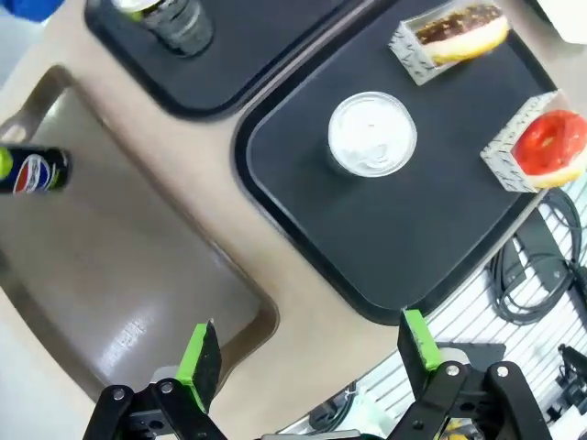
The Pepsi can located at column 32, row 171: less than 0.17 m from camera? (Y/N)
N.
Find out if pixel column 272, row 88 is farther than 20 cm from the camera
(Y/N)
Y.
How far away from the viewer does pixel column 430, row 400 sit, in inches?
3.1 in.
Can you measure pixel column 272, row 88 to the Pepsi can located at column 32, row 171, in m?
0.249 m.
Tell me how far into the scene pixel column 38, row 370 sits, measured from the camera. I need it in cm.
35.6 cm.
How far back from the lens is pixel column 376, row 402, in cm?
50.3 cm.
